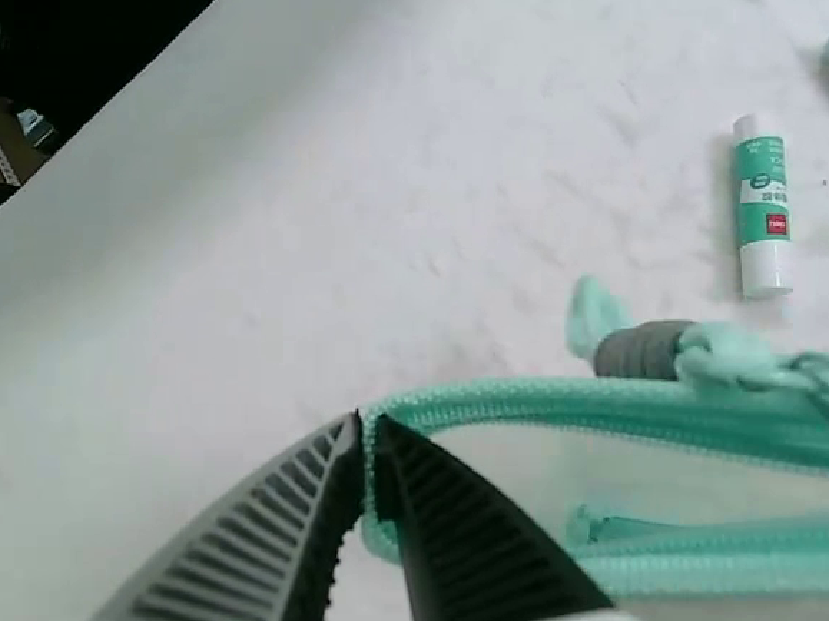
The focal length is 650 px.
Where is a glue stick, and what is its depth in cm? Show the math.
Position in the image: (765, 228)
Edges: (757, 114), (768, 297)
Span in the image = √((768 − 757)² + (297 − 114)²) = 183 px
Real span ≈ 8.5 cm
Depth = focal length × real span / span in the image = 650 × 8.5 / 183 = 30.2 cm
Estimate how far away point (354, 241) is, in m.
0.354
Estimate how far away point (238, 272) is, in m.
0.372
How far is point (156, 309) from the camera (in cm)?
38.5
